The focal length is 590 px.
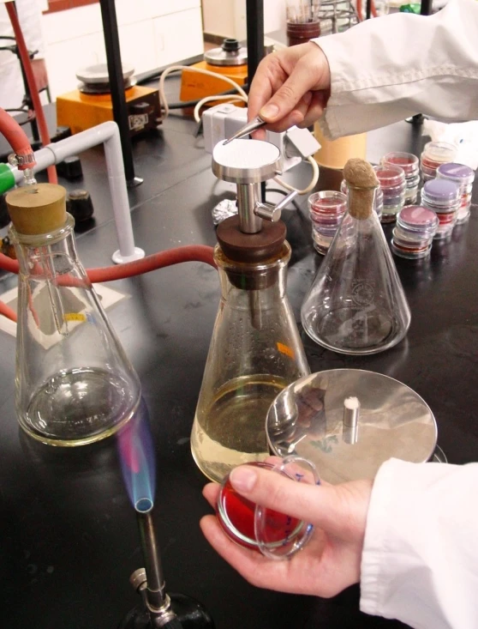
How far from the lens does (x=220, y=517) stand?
1.23ft

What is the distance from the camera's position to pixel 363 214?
61cm

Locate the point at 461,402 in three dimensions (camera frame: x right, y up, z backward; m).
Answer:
(0.21, -0.08, -0.56)

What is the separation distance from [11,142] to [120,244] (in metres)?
0.26

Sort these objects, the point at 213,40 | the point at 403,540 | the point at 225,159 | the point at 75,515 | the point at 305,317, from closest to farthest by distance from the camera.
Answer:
the point at 403,540 < the point at 225,159 < the point at 75,515 < the point at 305,317 < the point at 213,40

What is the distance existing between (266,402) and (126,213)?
1.25 ft

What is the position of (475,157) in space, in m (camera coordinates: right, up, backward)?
(0.42, 0.28, -1.06)

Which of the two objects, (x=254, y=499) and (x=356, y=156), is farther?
(x=356, y=156)

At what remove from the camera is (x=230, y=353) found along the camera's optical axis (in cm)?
49

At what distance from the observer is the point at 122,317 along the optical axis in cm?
72

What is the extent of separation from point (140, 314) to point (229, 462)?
297 mm

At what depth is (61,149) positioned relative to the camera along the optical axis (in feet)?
2.04

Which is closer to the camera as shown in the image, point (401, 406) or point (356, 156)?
point (401, 406)

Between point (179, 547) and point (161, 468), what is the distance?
0.08m

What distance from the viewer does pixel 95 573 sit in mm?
431

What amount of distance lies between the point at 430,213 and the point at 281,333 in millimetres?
423

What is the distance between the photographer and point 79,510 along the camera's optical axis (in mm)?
479

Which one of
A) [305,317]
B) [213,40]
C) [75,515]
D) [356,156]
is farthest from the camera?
[213,40]

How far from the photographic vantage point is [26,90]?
1.20 m

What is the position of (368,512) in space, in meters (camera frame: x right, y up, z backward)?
(0.07, -0.11, -0.33)

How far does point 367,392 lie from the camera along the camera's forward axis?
468 millimetres

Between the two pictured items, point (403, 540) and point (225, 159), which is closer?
point (403, 540)

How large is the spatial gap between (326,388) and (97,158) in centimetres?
83
